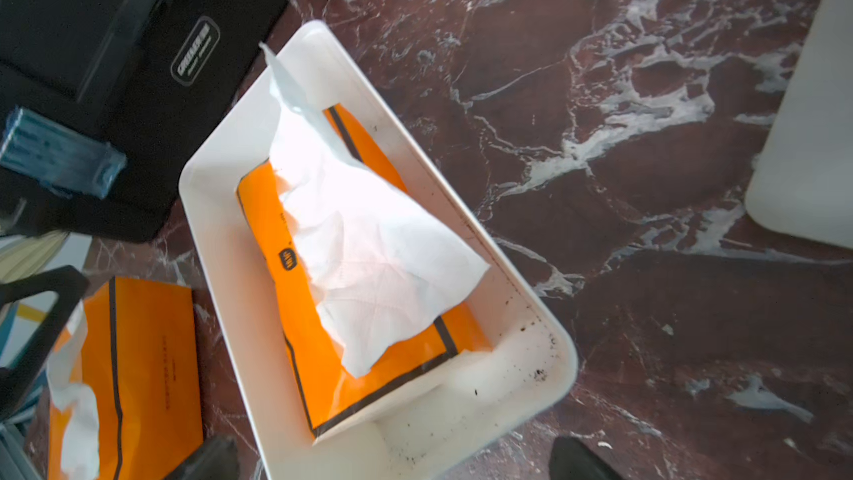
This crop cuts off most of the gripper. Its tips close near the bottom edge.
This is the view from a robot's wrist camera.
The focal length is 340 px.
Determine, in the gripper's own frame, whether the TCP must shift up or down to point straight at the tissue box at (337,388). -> Move down.
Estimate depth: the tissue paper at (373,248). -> 145 millimetres or so.
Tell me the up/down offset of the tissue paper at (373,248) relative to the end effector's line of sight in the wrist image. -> That's 28 millimetres up, gripper frame.
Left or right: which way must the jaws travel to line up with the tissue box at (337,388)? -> The tissue box at (337,388)? left.
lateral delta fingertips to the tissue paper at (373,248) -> 8 millimetres left, approximately.
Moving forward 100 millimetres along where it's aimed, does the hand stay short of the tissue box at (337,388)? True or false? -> False
